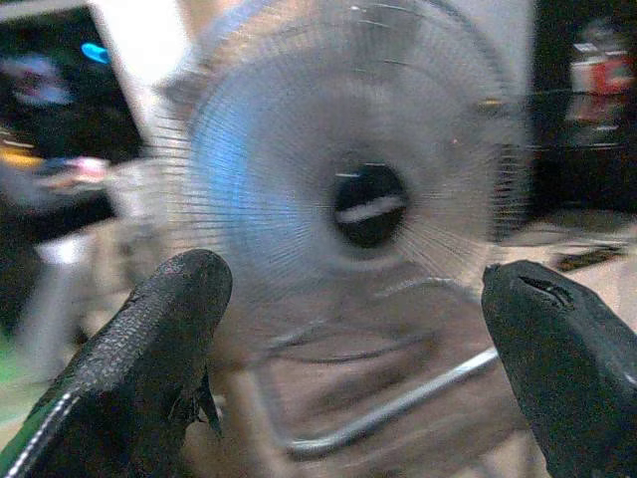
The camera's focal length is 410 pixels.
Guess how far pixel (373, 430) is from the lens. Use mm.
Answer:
about 537 millimeters
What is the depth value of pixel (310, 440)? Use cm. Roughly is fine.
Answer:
about 54 centimeters
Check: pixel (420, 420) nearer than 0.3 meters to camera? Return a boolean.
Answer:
false
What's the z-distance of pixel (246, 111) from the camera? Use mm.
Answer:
about 410 millimeters
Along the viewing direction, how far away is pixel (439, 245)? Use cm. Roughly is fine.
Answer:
about 51 centimeters
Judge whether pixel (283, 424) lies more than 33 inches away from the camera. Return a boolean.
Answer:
false
